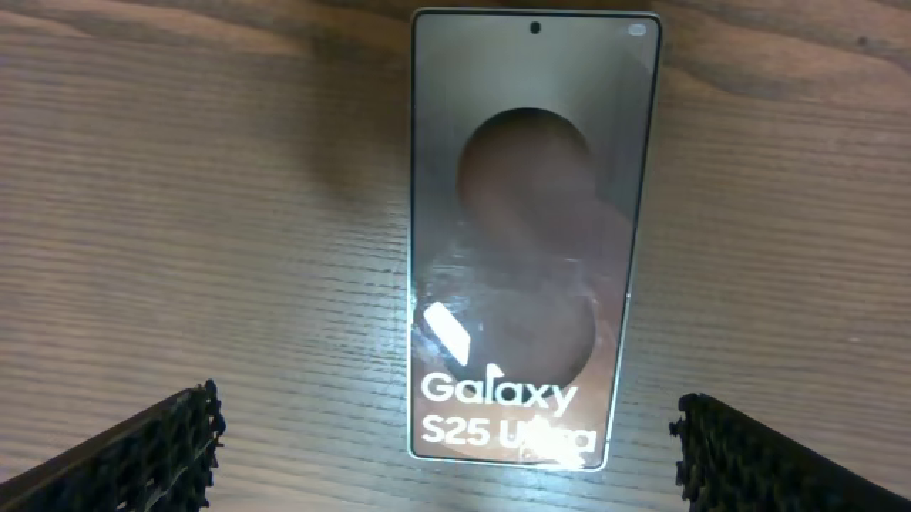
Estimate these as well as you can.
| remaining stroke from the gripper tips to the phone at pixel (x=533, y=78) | 3 in |
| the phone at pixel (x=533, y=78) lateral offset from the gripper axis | 1 in right |
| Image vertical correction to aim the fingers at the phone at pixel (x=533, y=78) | up |
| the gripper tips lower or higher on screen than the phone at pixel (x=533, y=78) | lower |
